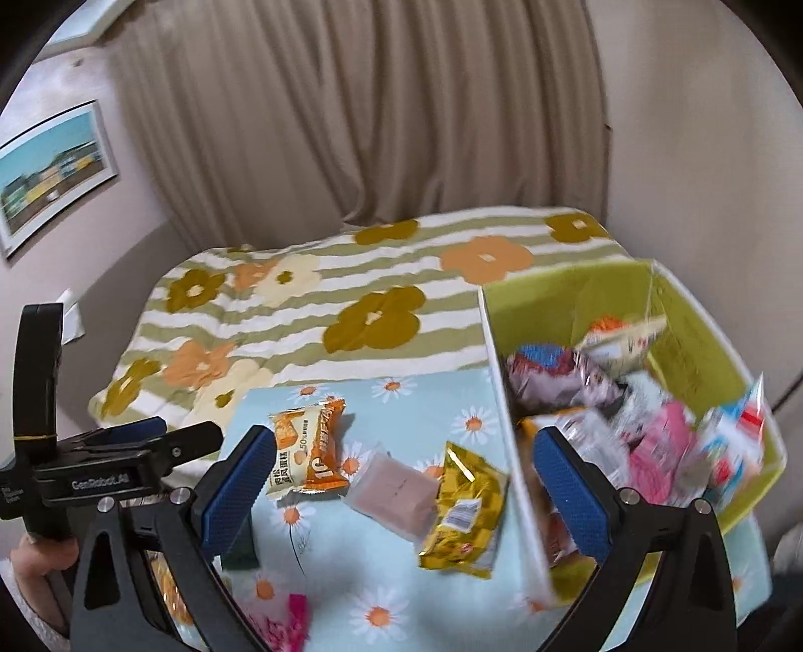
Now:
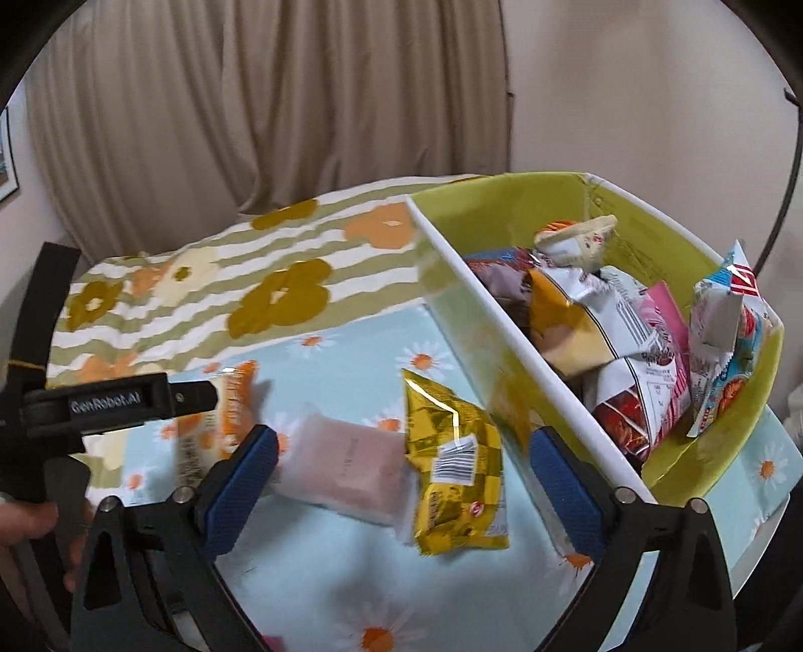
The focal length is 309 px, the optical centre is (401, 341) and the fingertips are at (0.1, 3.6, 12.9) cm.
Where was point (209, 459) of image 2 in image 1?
[297, 471]
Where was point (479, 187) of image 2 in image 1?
[547, 277]
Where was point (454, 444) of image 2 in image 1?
[466, 502]
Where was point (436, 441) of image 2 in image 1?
[456, 495]
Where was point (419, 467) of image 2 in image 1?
[439, 511]
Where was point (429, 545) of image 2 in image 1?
[427, 562]
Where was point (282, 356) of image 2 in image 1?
[366, 396]
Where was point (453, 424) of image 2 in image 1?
[470, 489]
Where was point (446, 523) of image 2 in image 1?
[443, 552]
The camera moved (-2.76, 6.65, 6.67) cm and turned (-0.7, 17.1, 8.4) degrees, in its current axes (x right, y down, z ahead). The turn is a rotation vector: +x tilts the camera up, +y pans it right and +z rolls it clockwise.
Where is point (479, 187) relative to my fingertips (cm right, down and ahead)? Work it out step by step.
Match in image 1: (547, 277)
Lens distortion: too large to triangulate
Depth by eye ≈ 27.8 cm
Right of the camera ≈ 7.9 cm
Down from the camera ≈ -15.5 cm
Offset = (right, down, depth) − fingertips = (7.9, -15.5, 27.8) − (0.1, 3.6, 12.9) = (7.8, -19.1, 14.9) cm
Between the fingers? no
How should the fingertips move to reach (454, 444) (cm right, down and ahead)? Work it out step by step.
Match in image 1: (466, 502)
Lens distortion: too large to triangulate
Depth by eye ≈ 16.4 cm
Right of the camera ≈ 3.0 cm
Down from the camera ≈ 5.7 cm
Offset = (right, down, depth) − fingertips = (3.0, 5.7, 16.4) − (0.1, 3.6, 12.9) = (2.9, 2.1, 3.5) cm
Between the fingers? no
